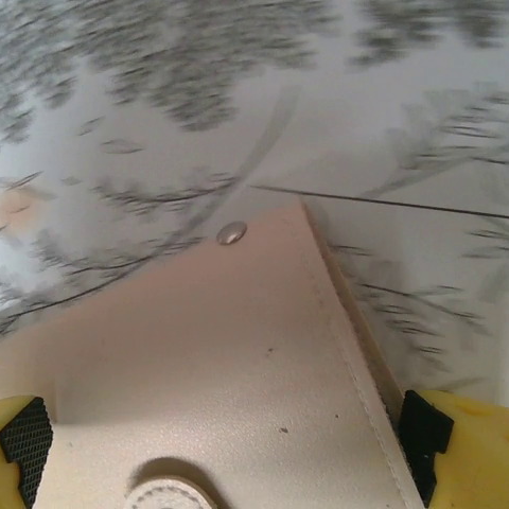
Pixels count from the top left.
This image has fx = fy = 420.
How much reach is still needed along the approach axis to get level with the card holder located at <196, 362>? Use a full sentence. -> Depth-wise, along the approach, the card holder located at <196, 362> lies in front of the fingers by 5 millimeters.
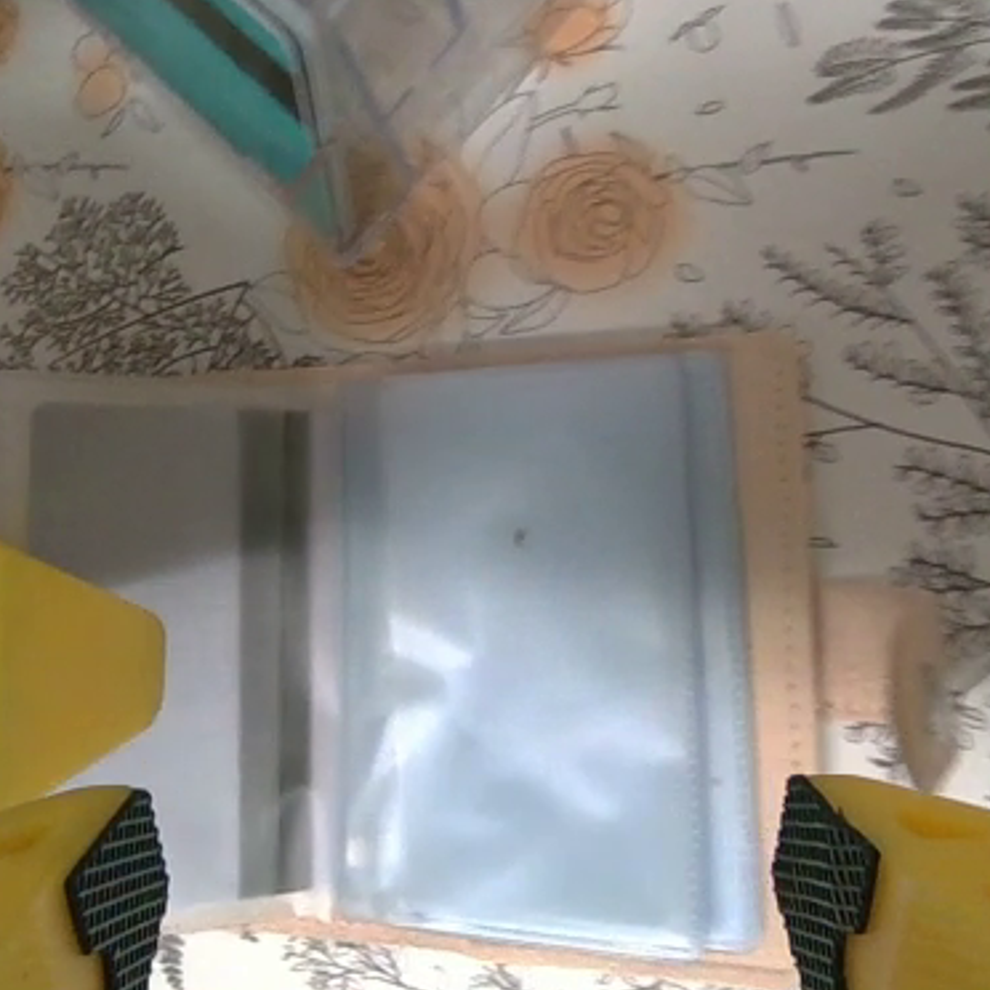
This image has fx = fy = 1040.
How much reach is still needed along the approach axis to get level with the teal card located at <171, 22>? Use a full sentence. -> Depth-wise, along the approach, the teal card located at <171, 22> lies in front of the fingers by 128 millimeters.
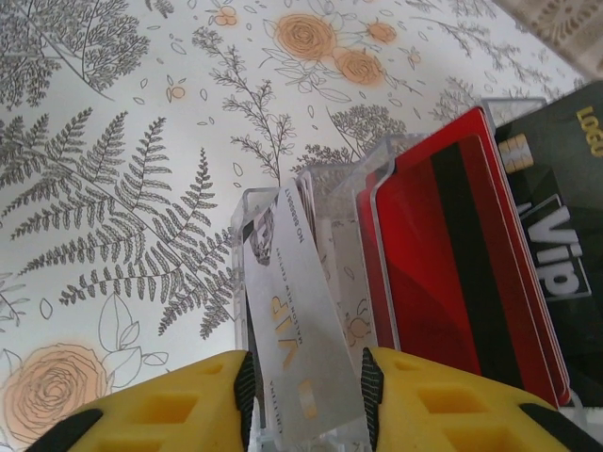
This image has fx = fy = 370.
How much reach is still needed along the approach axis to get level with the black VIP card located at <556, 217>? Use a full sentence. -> Depth-wise, along the approach, the black VIP card located at <556, 217> lies in front of the fingers by 29 millimeters.
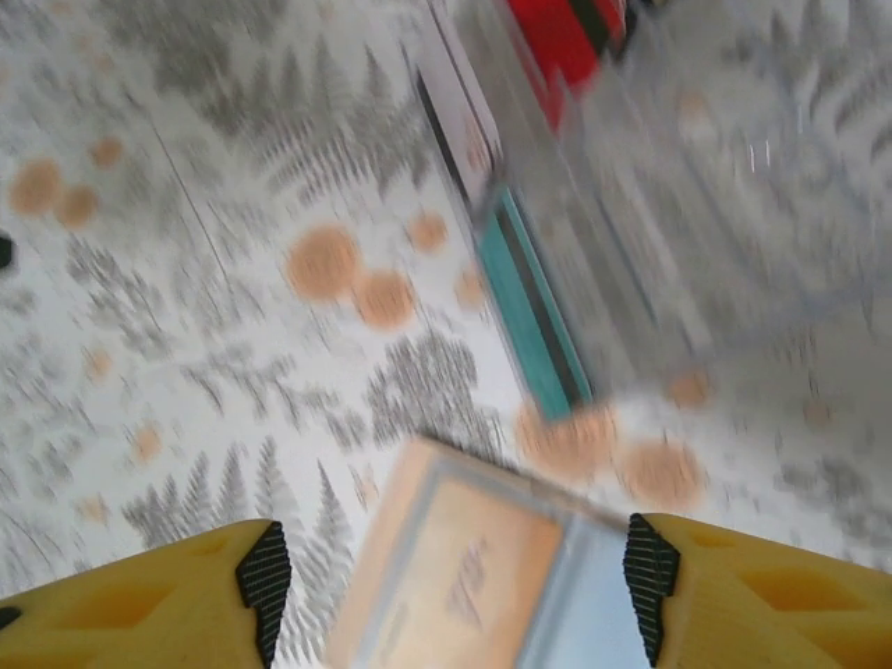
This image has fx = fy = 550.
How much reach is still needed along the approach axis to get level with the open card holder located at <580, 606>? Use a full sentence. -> Depth-wise, along the approach, the open card holder located at <580, 606> lies in front of the fingers by 74 millimeters.
